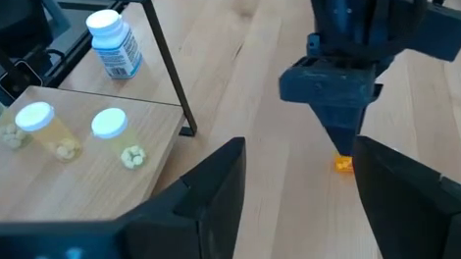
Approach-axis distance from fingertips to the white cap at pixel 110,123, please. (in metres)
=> 0.14m
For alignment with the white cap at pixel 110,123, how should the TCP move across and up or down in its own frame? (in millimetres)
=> 144mm left, 54mm down
